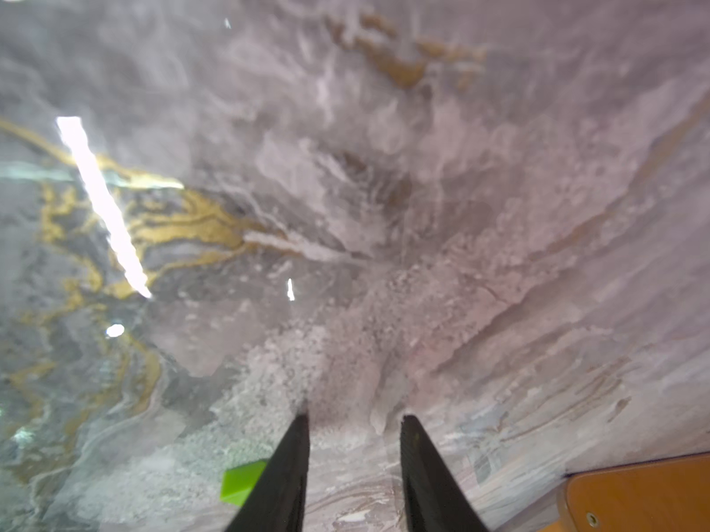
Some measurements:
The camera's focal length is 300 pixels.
<question>how far apart the point at (301,360) and the point at (152,157)
Options: 131 mm | 52 mm | 33 mm | 82 mm</question>
<answer>52 mm</answer>
<question>how far apart the point at (335,331) and the point at (235,444)
Options: 61 mm | 38 mm</question>
<answer>61 mm</answer>
<question>how far apart the point at (349,516) and the point at (351,511)</question>
<answer>10 mm</answer>
